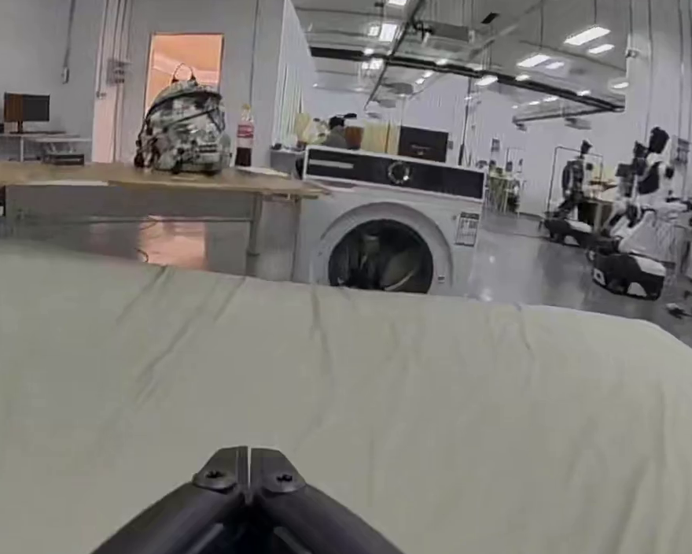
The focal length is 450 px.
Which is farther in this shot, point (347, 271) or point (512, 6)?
point (512, 6)

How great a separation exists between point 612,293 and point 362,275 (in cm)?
349.1

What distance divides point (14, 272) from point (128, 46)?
652.7 centimetres

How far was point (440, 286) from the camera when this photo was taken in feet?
4.91

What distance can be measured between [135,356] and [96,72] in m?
6.16

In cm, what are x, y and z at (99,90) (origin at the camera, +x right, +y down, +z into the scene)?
(-332.0, -261.7, 515.6)

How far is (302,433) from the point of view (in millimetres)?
435

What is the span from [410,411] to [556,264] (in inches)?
204.36

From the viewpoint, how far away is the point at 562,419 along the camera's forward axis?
0.52 m

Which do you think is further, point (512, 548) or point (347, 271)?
point (347, 271)

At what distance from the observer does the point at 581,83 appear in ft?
23.64

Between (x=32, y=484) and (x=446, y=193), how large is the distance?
4.358ft

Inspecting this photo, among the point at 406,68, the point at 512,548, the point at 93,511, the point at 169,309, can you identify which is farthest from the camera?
the point at 406,68

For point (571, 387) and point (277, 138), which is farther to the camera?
point (277, 138)

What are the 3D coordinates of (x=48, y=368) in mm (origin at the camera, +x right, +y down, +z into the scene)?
(-337, 112, 430)

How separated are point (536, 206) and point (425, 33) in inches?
139.37

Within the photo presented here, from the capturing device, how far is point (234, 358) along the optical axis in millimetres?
559

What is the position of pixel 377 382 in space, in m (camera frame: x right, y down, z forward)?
(0.042, 0.132, 0.557)

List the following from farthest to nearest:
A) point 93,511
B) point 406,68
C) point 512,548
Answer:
point 406,68, point 512,548, point 93,511

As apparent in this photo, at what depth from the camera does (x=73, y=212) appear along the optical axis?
92.2 cm

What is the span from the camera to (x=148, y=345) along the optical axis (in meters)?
0.54

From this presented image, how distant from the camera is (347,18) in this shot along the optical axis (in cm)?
723.4

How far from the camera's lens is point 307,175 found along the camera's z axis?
137.3cm
